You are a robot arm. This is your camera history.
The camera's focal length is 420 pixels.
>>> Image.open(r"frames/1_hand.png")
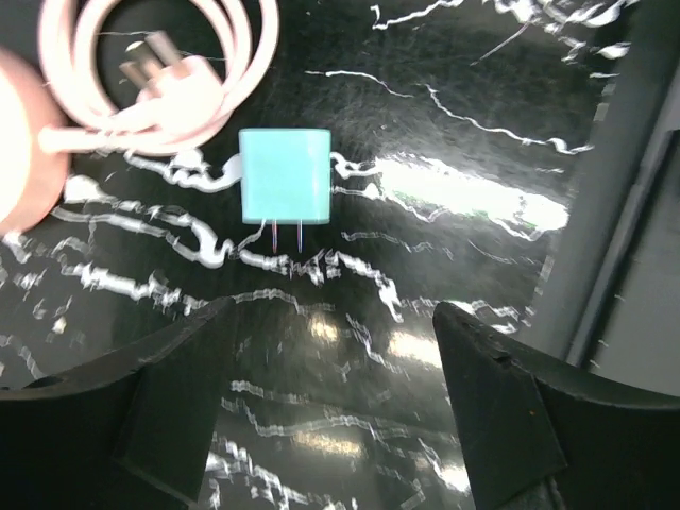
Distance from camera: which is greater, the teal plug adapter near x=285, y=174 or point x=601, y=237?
Point x=601, y=237.
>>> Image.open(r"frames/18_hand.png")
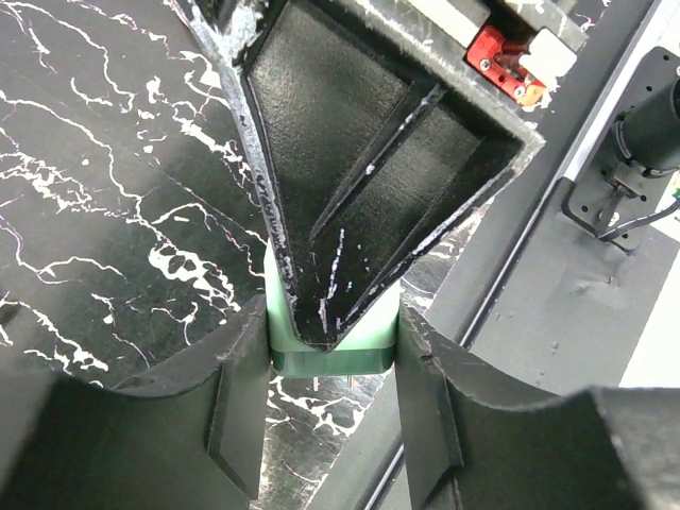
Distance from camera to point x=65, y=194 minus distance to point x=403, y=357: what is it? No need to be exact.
Approx. 193 mm.
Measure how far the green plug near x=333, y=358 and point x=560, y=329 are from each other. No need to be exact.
Approx. 274 mm.
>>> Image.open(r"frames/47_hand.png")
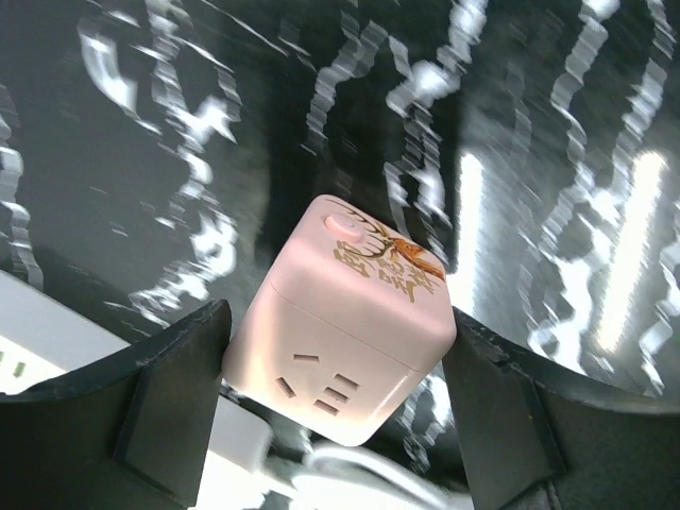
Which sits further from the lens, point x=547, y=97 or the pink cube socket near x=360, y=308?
Point x=547, y=97.
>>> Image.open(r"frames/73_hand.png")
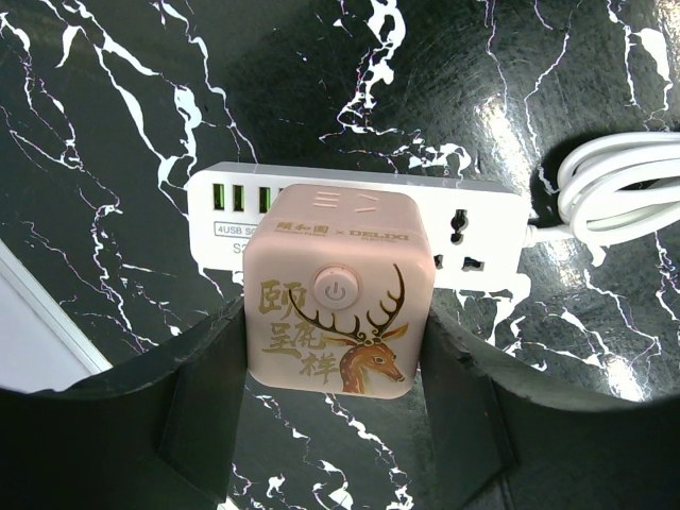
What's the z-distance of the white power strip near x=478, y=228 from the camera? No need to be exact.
Approx. 191 mm.
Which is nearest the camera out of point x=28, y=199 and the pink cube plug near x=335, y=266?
The pink cube plug near x=335, y=266.
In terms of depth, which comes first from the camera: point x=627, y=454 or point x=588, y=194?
Point x=627, y=454.
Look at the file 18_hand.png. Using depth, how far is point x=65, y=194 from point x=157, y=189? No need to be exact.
Approx. 69 mm.
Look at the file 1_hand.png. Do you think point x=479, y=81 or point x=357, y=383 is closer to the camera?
Point x=479, y=81.
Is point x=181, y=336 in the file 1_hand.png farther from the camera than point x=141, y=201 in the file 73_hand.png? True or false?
False.
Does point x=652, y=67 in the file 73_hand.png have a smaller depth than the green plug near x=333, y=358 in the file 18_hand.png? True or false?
False.
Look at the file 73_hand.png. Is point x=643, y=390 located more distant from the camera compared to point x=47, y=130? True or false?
True.
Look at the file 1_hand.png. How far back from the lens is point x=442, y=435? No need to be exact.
Approx. 243 mm.
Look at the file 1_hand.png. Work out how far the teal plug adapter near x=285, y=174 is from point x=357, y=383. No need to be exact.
Approx. 125 mm.
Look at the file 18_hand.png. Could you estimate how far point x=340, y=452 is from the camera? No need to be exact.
Approx. 301 mm.
